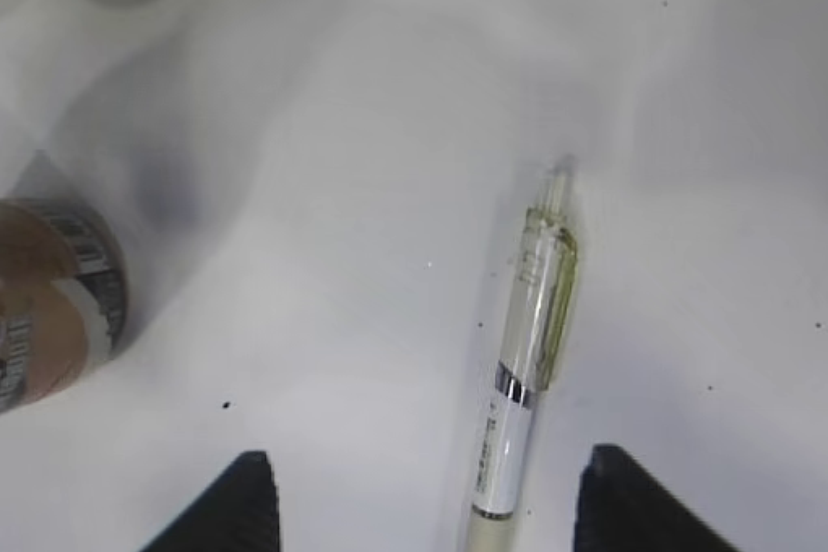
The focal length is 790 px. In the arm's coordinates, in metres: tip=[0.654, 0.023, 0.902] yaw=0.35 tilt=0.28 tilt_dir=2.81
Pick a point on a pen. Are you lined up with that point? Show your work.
Pen: pixel (521, 409)
Spot straight below the gripper: (497, 302)
Offset right in the image ≈ 0.008 m
Offset up in the image ≈ -0.026 m
Image right, in the arm's axes = (cos(yaw), sin(yaw)) = (cos(0.35), sin(0.35)) = (0.939, 0.343)
Image up, in the arm's axes = (-sin(yaw), cos(yaw)) = (-0.343, 0.939)
Move = offset right * image right + offset up * image up = 0.008 * (0.939, 0.343) + (-0.026) * (-0.343, 0.939) = (0.016, -0.022) m
New position = tip + move = (0.654, 0.023) + (0.016, -0.022) = (0.670, 0.001) m
Length of the move = sqrt(0.016^2 + (-0.022)^2) = 0.027 m
Lined up (within 0.02 m)? 0.027 >= 0.02, so no
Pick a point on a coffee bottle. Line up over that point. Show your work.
Coffee bottle: pixel (4, 335)
Spot straight below the gripper: (497, 302)
Offset right in the image ≈ -0.108 m
Offset up in the image ≈ 0.001 m
Image right, in the arm's axes = (cos(yaw), sin(yaw)) = (cos(0.35), sin(0.35)) = (0.939, 0.343)
Image up, in the arm's axes = (-sin(yaw), cos(yaw)) = (-0.343, 0.939)
Move = offset right * image right + offset up * image up = -0.108 * (0.939, 0.343) + 0.001 * (-0.343, 0.939) = (-0.102, -0.036) m
New position = tip + move = (0.654, 0.023) + (-0.102, -0.036) = (0.552, -0.013) m
Length of the move = sqrt((-0.102)^2 + (-0.036)^2) = 0.108 m
Lined up before moving (within 0.02 m)? 0.108 >= 0.02, so no
